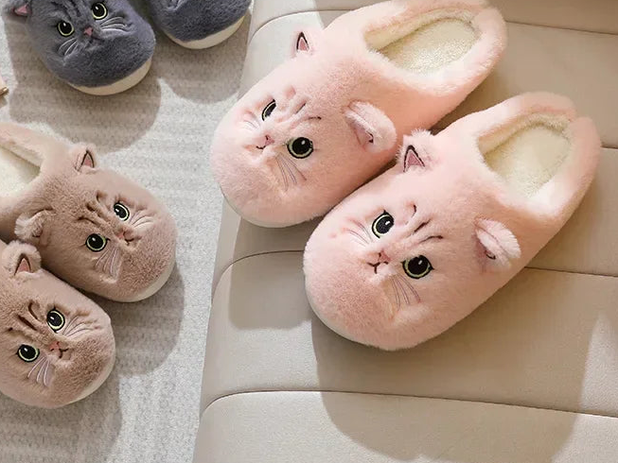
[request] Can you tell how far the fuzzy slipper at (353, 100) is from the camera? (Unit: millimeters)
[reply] 1007 millimetres.
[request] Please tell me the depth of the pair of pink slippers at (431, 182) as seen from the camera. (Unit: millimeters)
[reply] 972 millimetres.
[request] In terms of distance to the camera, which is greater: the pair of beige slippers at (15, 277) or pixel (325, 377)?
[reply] The pair of beige slippers at (15, 277).
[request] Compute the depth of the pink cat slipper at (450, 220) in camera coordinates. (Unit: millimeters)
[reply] 958 millimetres.
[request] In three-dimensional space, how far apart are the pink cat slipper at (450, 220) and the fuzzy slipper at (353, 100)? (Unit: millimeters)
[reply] 128 millimetres.
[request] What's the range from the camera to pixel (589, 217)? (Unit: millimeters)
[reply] 1003 millimetres.
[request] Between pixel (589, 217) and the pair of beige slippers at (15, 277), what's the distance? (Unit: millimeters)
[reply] 519 millimetres.
